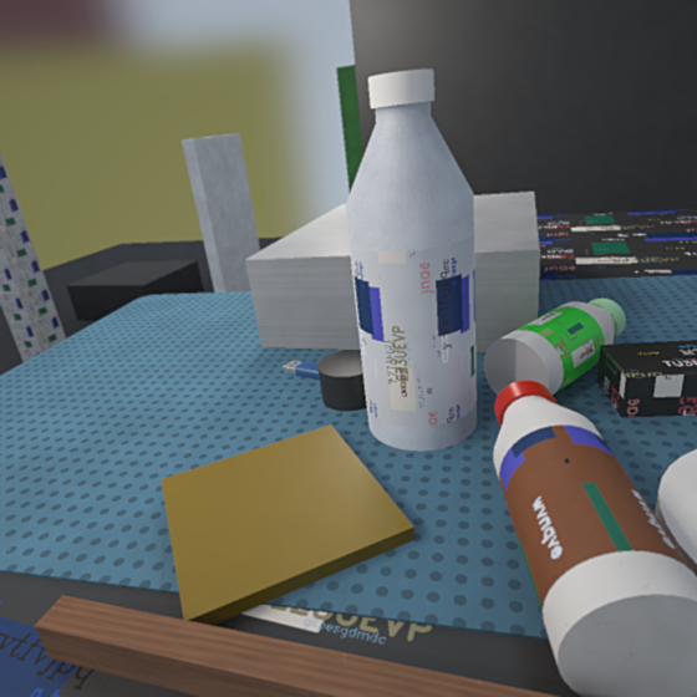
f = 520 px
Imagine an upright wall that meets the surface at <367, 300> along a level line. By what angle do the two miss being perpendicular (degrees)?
90

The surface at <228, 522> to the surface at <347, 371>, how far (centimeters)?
12.4

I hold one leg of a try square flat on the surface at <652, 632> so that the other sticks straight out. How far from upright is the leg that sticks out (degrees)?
90

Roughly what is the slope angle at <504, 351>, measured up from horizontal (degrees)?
90

